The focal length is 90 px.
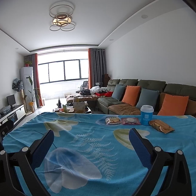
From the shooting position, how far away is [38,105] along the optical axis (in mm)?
3280

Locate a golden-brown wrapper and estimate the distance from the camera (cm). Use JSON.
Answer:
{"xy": [161, 128], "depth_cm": 27.4}

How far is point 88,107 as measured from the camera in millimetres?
2625

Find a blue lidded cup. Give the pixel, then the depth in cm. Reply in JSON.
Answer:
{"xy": [147, 115], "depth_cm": 33.4}

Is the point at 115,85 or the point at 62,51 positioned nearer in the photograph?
the point at 115,85

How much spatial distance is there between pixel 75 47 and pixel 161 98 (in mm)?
3403

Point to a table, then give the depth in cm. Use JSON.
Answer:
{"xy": [75, 135], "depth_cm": 29.8}

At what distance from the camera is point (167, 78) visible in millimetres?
1295

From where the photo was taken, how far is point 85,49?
3635 millimetres

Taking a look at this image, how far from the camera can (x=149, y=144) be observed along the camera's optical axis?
0.072 metres

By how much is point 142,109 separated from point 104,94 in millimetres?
2385

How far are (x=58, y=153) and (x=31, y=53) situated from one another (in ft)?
13.897

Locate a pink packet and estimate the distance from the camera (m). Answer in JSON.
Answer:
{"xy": [130, 121], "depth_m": 0.384}

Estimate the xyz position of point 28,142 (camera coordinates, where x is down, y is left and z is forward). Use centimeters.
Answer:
(15.0, 23.8, 22.4)

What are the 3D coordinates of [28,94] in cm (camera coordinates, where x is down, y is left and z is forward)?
(-18.5, 254.9, 272.4)

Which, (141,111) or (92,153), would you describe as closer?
(92,153)

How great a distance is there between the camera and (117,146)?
23.7 centimetres

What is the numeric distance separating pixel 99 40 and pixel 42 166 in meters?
3.619

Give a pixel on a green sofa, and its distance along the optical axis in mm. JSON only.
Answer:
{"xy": [153, 84], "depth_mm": 1482}

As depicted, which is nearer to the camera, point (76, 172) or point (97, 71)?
point (76, 172)

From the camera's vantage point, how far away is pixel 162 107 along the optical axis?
42.74 inches

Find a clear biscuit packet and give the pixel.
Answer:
[112, 121]

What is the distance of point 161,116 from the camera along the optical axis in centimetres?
39.0
